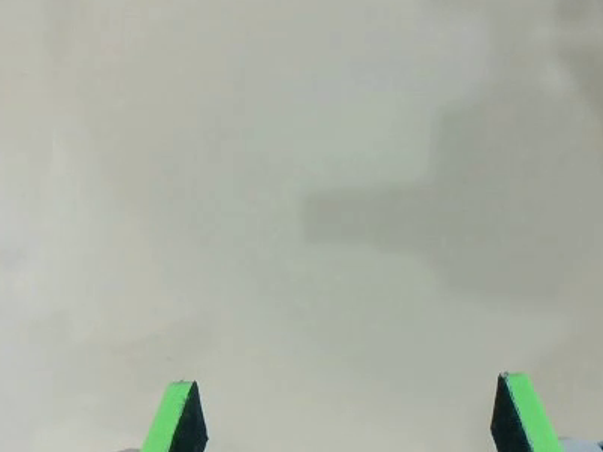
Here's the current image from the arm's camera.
Q: So how far away from us is point (x=558, y=379) in this picture?
A) 295 millimeters
B) 184 millimeters
A: A) 295 millimeters
Q: I need to know which of point (x=242, y=27) and point (x=42, y=314) is farther from the camera.
A) point (x=242, y=27)
B) point (x=42, y=314)
A: B) point (x=42, y=314)
Q: Tell me the distance from the viewpoint to point (x=357, y=60).
A) 570 millimeters
B) 271 millimeters
A: B) 271 millimeters
Q: Could you estimate how far point (x=602, y=251) is from the camera?
A) 393 millimeters
B) 572 millimeters
C) 185 millimeters
D) 270 millimeters
A: D) 270 millimeters
Q: Say the depth of point (x=299, y=262).
A) 308 millimeters
B) 1261 millimeters
C) 493 millimeters
D) 788 millimeters
A: A) 308 millimeters
